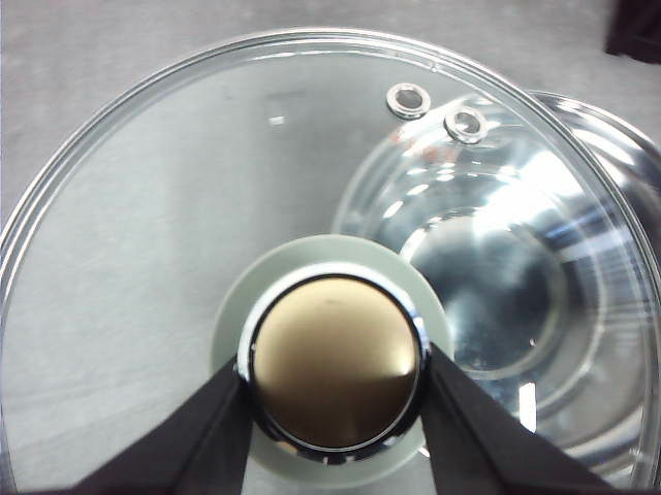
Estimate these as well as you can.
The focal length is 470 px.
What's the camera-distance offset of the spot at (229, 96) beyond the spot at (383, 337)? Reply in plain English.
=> It's 34.9 cm deeper.
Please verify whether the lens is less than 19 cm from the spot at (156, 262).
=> No
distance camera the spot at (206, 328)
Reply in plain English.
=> About 40.9 cm.
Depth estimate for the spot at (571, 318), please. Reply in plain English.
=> 37.0 cm.
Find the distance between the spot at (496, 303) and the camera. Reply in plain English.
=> Around 34.1 cm.
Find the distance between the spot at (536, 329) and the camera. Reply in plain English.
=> Close to 37.6 cm.
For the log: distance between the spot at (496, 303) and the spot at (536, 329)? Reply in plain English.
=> ~6.1 cm
